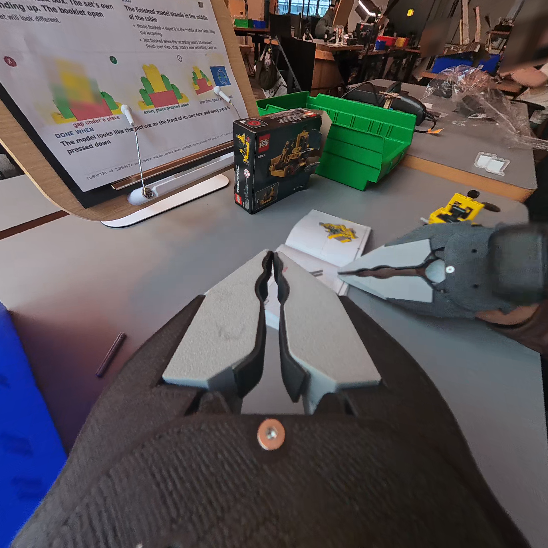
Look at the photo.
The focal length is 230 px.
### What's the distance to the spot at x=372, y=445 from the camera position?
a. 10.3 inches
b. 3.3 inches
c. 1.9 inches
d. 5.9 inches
c. 1.9 inches

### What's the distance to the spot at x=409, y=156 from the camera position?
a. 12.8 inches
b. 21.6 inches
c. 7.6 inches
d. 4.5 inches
b. 21.6 inches

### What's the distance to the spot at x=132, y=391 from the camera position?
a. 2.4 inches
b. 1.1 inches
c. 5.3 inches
a. 2.4 inches

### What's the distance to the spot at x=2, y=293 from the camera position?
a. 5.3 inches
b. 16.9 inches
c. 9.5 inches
c. 9.5 inches

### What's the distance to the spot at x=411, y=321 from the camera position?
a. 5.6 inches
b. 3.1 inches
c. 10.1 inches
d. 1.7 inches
c. 10.1 inches

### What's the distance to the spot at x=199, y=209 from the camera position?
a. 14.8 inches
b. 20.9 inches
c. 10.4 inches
a. 14.8 inches

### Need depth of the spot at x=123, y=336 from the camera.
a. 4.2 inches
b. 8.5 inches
b. 8.5 inches

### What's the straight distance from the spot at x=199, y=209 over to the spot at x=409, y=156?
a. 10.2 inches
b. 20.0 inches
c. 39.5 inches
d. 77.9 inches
b. 20.0 inches

